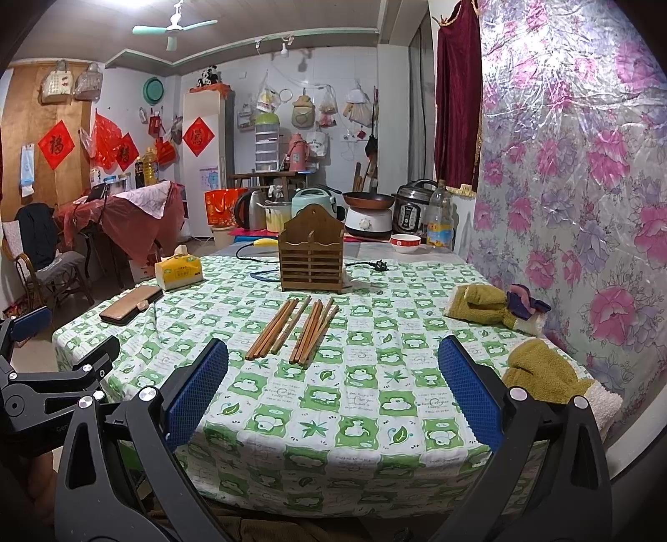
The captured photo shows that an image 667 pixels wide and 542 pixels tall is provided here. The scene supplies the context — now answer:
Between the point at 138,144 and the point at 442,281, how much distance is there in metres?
3.265

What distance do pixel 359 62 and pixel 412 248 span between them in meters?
2.393

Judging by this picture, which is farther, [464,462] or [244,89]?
[244,89]

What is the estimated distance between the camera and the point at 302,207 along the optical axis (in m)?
1.159

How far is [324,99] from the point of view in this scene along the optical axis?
2.301m

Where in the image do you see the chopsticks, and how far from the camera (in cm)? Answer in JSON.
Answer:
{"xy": [287, 329], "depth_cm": 42.7}

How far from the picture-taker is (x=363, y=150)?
249.8 centimetres

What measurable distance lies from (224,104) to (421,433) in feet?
9.906

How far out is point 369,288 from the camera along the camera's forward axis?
60.9 cm

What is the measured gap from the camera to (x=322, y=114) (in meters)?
2.368

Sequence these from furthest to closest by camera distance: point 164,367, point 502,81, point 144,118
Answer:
1. point 144,118
2. point 502,81
3. point 164,367

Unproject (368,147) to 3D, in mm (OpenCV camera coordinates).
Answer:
(361, -1233, 2438)

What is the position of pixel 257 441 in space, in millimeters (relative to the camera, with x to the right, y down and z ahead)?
(-77, 178, 209)

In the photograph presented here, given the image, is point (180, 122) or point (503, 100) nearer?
point (503, 100)

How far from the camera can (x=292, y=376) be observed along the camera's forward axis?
1.037ft

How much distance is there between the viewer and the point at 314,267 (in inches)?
22.90

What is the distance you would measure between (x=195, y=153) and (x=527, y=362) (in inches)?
119.88

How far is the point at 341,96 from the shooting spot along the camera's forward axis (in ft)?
7.450

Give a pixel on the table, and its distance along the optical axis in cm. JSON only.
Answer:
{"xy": [375, 312], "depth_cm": 49.1}
